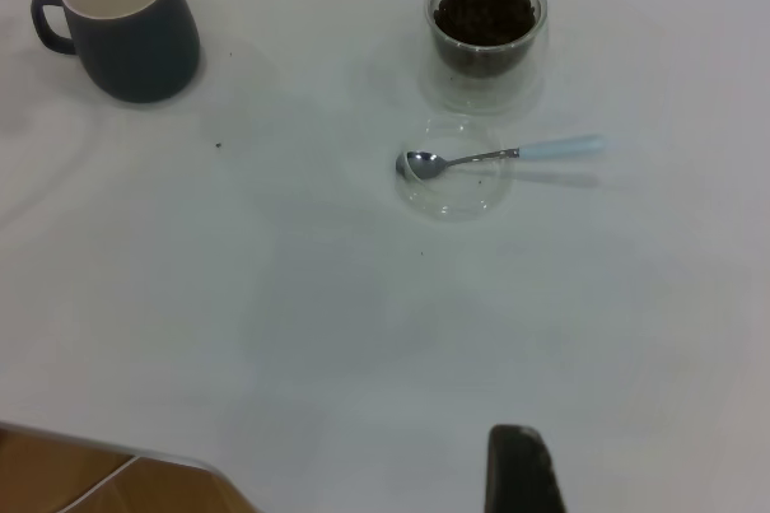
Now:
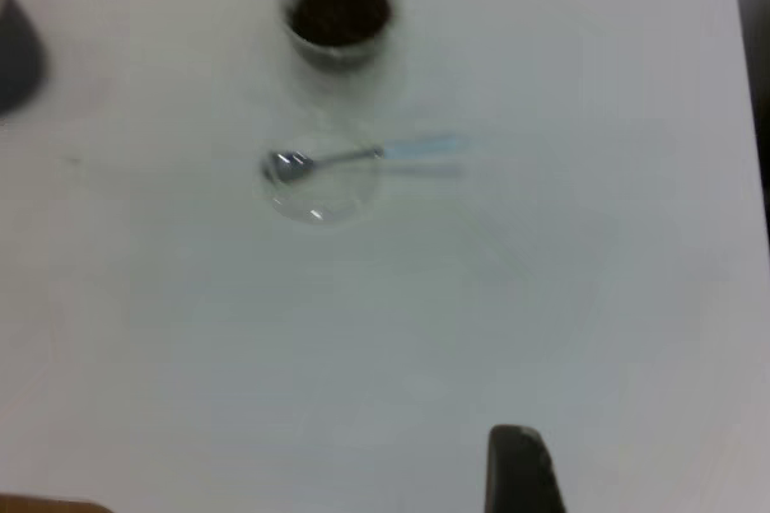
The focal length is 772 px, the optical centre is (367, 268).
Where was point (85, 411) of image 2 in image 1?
[207, 376]
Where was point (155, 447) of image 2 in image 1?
[272, 417]
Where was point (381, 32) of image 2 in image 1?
[524, 38]
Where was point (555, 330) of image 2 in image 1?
[695, 341]
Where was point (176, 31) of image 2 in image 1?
[322, 40]
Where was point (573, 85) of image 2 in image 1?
[717, 106]
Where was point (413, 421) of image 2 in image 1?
[537, 419]
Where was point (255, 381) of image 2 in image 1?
[375, 363]
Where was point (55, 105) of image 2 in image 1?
[205, 98]
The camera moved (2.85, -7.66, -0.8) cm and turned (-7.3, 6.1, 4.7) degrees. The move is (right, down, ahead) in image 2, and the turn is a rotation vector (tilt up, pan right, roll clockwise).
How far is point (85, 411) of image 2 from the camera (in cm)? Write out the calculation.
Same point in image 1: (207, 376)
Lens distortion: small
Corrected for the turn = (207, 376) rotated by (7.3, -6.1, -4.7) degrees = (127, 295)
Disparity in y = 295 - 411 = -116 px
Pixels from centre = 295 - 268 = 27 px
Depth = (focal length * move down - pixels from centre * move ahead) / disparity = (772 * (-7.66) - 27 * (-0.8)) / (-116) = (-5913.52 - (-21.6)) / (-116) = -5891.92 / (-116) = 50.8 cm
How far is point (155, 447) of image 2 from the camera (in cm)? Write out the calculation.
Same point in image 1: (272, 417)
Lens distortion: small
Corrected for the turn = (272, 417) rotated by (7.3, -6.1, -4.7) degrees = (198, 329)
Disparity in y = 329 - 447 = -118 px
Pixels from centre = 329 - 268 = 61 px
Depth = (focal length * move down - pixels from centre * move ahead) / disparity = (772 * (-7.66) - 61 * (-0.8)) / (-118) = (-5913.52 - (-48.8)) / (-118) = -5864.72 / (-118) = 49.7 cm
